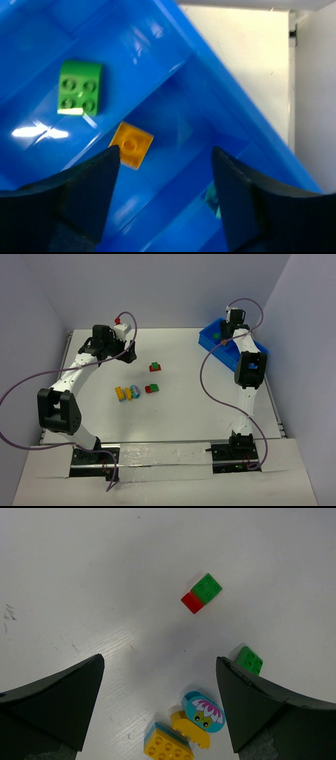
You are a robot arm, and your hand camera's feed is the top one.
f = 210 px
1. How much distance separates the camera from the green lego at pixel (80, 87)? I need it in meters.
0.171 meters
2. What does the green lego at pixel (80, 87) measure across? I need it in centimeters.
3.3 centimeters
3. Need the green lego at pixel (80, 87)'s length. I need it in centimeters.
4.7 centimeters
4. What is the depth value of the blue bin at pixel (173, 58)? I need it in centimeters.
16.6 centimeters
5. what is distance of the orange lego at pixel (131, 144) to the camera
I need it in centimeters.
18.1 centimeters
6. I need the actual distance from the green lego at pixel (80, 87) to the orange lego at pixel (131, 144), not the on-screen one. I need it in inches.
2.5 inches
